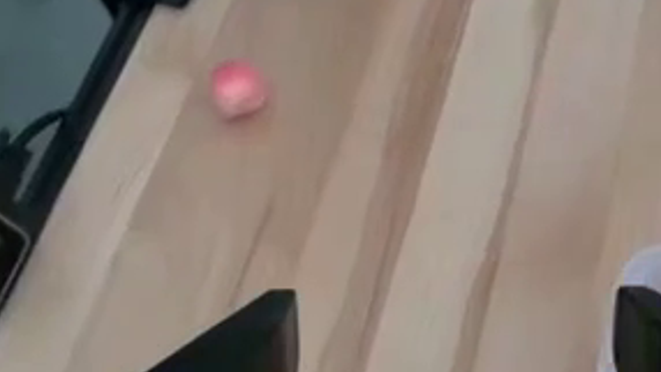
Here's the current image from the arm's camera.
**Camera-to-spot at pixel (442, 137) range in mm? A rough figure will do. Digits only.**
391

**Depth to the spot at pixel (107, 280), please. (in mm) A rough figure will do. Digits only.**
383

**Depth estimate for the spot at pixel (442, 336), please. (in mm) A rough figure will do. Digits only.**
345

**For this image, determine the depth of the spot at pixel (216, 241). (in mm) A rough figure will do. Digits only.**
384

